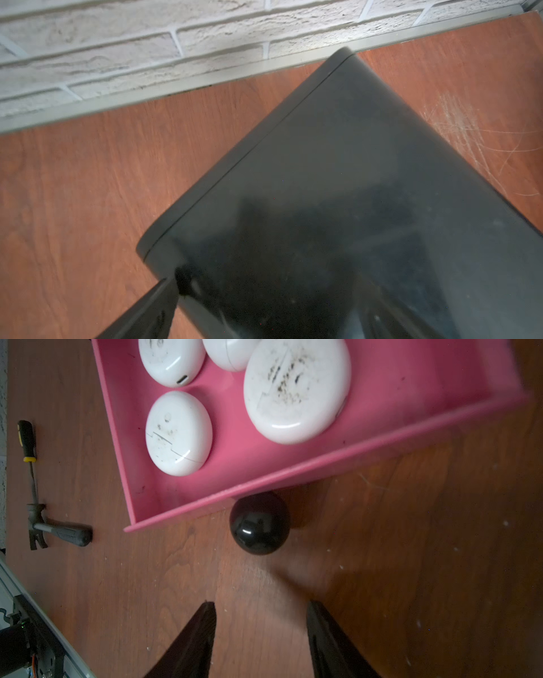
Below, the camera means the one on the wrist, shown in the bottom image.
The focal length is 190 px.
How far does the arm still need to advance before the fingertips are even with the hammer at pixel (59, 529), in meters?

About 0.136 m.

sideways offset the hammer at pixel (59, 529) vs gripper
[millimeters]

258 mm left to line up with the hammer at pixel (59, 529).

